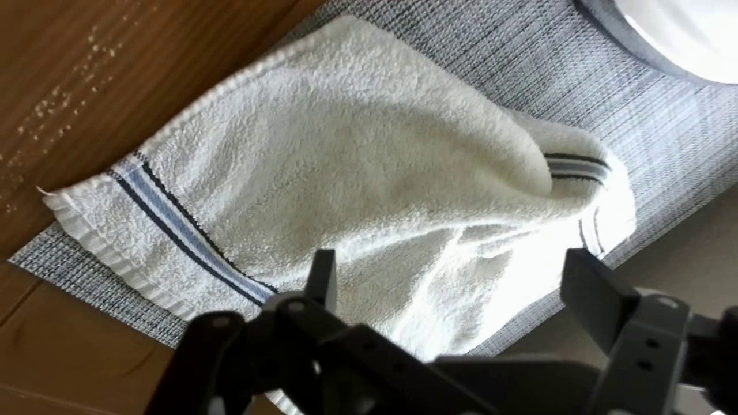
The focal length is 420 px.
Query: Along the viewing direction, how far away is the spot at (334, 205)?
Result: 234 mm
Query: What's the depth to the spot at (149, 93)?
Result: 193 mm
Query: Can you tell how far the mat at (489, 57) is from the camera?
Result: 241 mm
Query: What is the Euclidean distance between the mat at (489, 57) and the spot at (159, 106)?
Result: 176 mm
